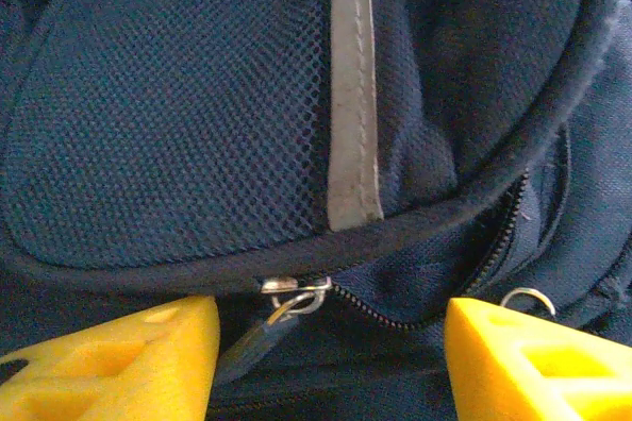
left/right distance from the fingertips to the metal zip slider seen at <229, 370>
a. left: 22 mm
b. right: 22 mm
a

